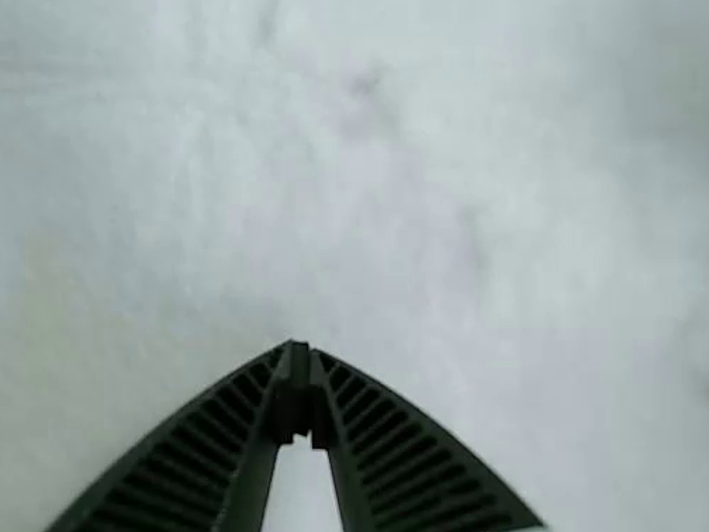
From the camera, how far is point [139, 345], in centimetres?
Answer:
15.4
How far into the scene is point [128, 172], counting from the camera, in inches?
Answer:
6.3
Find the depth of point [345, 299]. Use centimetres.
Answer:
15.1
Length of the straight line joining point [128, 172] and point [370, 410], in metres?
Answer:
0.093
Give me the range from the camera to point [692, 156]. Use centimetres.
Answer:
14.9
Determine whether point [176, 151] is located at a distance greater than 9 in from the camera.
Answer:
no
